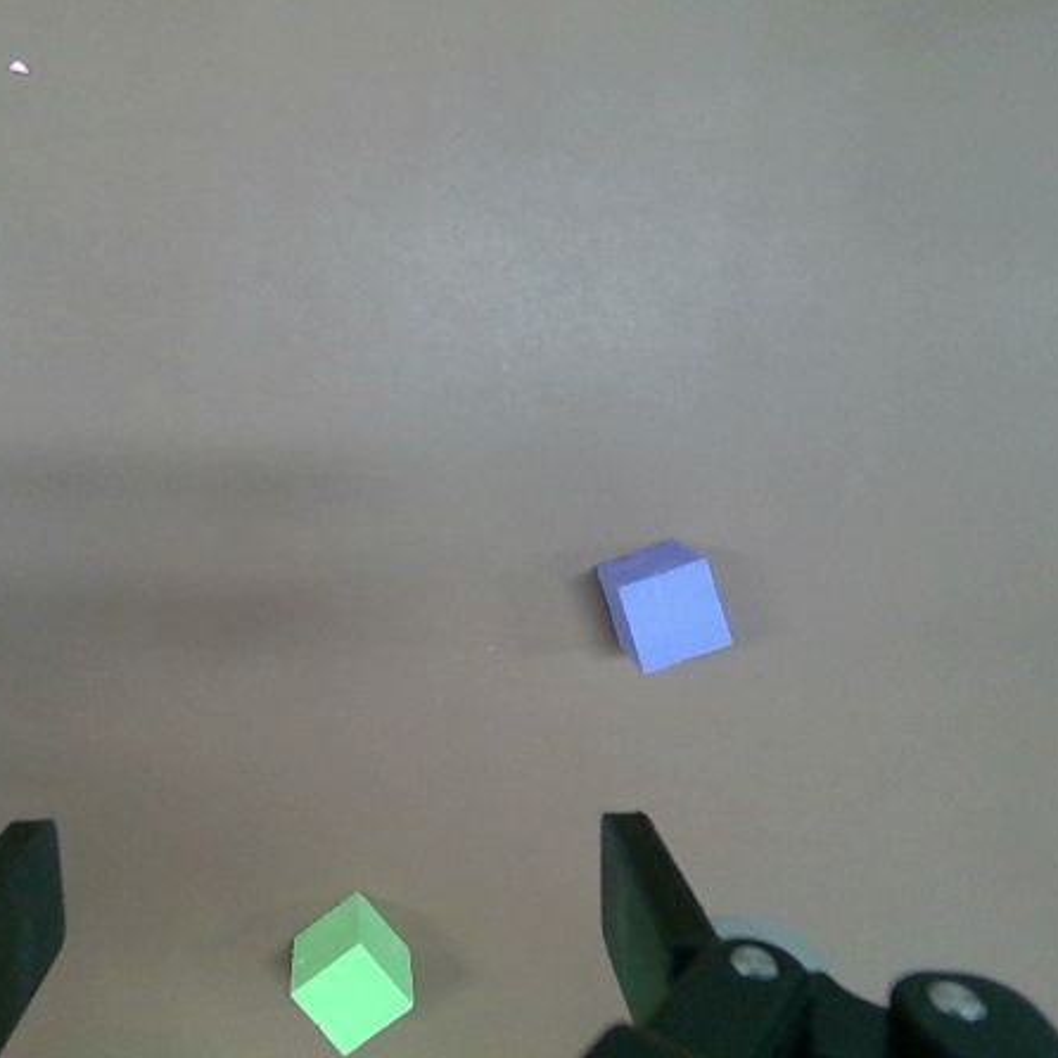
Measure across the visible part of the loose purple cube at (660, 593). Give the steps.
Real size ≈ 7.4 cm
Edge pixels: (646, 549), (683, 660)
Size in the image = √((683 - 646)² + (660 - 549)²) = 117 px
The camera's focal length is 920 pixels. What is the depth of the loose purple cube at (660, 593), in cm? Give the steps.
Distance from the camera = focal length · real size / size in the image = 920 · 7.4 / 117 = 58.2 cm
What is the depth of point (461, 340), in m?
0.597
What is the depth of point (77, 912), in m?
0.652
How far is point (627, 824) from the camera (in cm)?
14.2
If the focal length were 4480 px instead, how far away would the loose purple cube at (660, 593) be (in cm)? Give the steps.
Distance from the camera = focal length · real size / size in the image = 4480 · 7.4 / 117 = 283.4 cm
